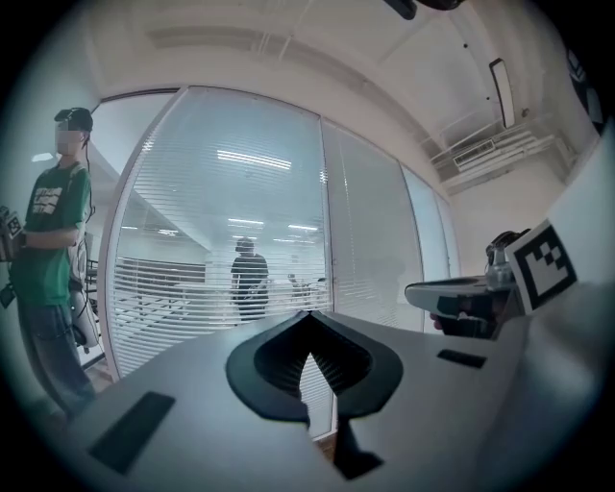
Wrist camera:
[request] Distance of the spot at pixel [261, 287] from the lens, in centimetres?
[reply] About 58.1 centimetres
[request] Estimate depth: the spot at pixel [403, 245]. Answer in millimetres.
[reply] About 1098 millimetres
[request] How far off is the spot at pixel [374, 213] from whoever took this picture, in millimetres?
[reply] About 986 millimetres
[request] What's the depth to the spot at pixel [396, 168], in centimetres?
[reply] About 134.4 centimetres
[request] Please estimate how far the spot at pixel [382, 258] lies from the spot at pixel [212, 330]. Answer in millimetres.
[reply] About 1044 millimetres
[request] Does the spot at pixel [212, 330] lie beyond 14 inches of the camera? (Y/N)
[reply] Y
